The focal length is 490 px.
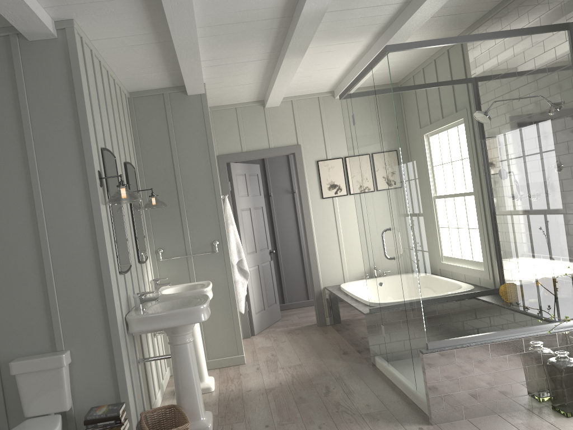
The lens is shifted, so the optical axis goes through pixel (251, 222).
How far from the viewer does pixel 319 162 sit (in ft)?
19.5

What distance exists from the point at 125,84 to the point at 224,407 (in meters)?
2.93

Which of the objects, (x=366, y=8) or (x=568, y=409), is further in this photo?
(x=366, y=8)

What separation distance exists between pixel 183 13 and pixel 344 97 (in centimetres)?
168

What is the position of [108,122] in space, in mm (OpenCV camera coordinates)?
(-1065, -743, 3684)

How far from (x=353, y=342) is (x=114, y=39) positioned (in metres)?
3.45

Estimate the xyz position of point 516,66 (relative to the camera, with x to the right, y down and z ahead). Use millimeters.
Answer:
(1663, -983, 3109)

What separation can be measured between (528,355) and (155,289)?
284cm

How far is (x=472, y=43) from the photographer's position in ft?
10.1

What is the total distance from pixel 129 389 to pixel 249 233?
3.27 metres

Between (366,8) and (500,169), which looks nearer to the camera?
(500,169)

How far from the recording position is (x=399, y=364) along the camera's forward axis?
3.70 metres

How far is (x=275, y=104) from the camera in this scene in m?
5.78

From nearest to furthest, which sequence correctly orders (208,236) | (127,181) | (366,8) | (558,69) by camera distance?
1. (558,69)
2. (366,8)
3. (127,181)
4. (208,236)

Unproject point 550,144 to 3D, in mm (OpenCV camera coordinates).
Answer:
(1887, -493, 3126)

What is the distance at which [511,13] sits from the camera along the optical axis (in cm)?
369

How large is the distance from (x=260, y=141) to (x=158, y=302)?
2817mm

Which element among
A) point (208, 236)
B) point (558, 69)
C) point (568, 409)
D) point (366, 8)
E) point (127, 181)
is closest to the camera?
point (568, 409)

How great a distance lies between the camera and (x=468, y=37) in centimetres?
307

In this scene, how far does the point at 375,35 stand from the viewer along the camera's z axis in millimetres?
4141

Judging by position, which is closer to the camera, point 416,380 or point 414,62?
point 414,62

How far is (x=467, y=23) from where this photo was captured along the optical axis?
416 cm

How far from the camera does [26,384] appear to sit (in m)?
2.92
